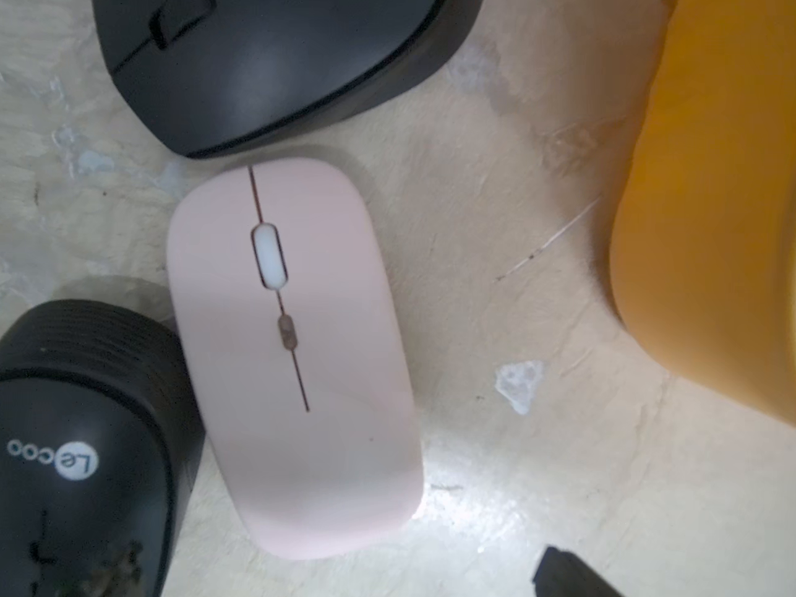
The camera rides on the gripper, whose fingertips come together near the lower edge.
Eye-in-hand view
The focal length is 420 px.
Q: Is the black logo mouse seen at x=59, y=457 to the gripper's left or to its right?
A. right B. left
A: B.
Q: Measure how far the black logo mouse seen at x=59, y=457 sits above or below the gripper's centerline in the wrist view.
A: 2.0 centimetres up
Q: Robot, how far forward along the approach axis is the black logo mouse seen at x=59, y=457 from your fingertips?
A: 1.4 centimetres
